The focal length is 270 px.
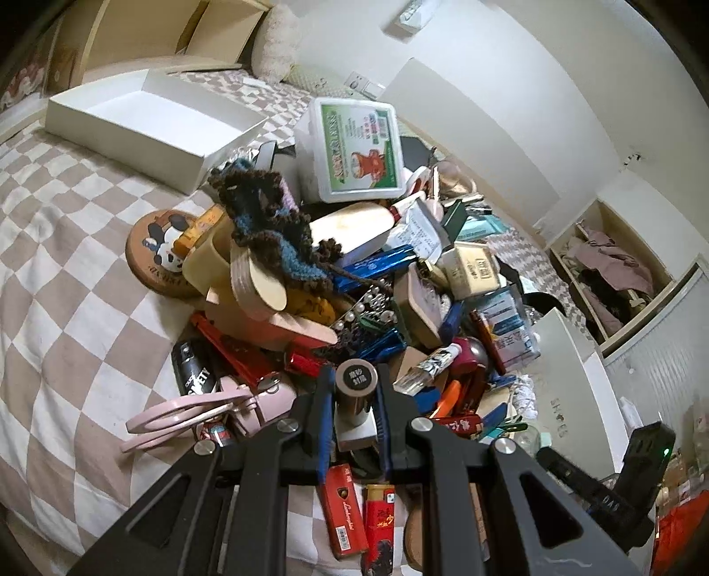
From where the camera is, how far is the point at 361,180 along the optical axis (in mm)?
221

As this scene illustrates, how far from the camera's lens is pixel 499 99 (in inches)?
35.01

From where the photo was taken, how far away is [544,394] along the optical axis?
33.3cm

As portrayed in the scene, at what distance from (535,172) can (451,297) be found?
1.446 metres

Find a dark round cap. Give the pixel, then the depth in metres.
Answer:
(357, 379), 0.100 metres

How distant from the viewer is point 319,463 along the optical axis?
0.220 ft

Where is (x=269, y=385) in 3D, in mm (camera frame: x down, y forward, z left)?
(49, 151, 49)

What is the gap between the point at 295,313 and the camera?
184mm

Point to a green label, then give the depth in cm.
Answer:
[355, 151], 21.1 cm

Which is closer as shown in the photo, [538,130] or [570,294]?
[538,130]

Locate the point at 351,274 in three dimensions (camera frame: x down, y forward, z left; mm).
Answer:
(-20, 188, 0)

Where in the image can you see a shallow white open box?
(146, 120)

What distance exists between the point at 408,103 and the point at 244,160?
122.8 centimetres

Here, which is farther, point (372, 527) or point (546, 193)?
point (546, 193)

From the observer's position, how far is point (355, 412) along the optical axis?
109mm

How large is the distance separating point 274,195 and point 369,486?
0.200m

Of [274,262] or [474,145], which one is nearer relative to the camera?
[274,262]

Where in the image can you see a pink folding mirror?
(191, 412)

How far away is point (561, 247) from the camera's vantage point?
1.389 meters

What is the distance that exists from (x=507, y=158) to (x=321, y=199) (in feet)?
4.617

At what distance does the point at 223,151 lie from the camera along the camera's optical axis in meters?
0.258
